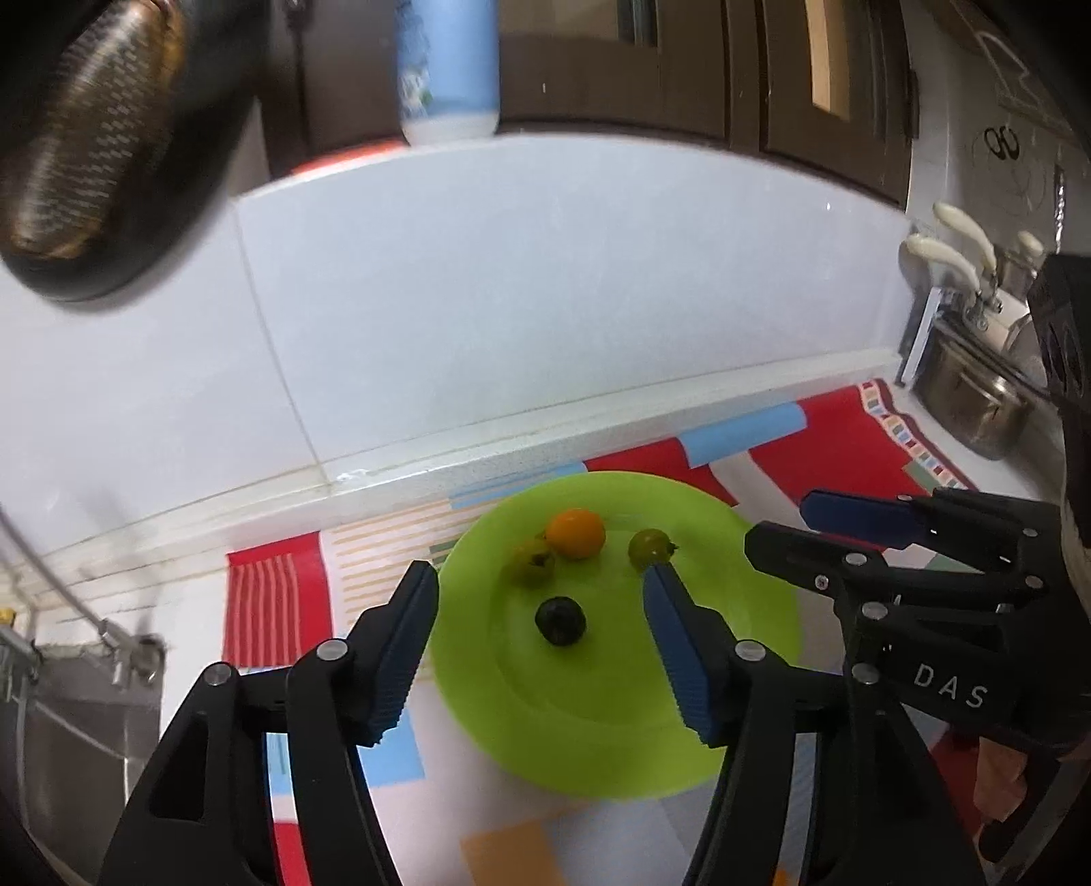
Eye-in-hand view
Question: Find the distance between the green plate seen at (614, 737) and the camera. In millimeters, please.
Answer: Approximately 177 millimeters.

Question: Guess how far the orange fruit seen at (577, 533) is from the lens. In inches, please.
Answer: Depth: 10.1 inches.

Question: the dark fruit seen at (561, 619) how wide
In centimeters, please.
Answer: My estimate is 2.6 centimeters.

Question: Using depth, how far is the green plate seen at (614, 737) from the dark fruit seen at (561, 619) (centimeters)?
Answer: Just about 7.1 centimeters.

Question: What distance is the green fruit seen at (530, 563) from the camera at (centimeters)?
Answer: Roughly 24.3 centimeters from the viewpoint.

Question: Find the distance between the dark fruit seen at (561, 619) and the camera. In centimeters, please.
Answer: 21.4 centimeters or so.

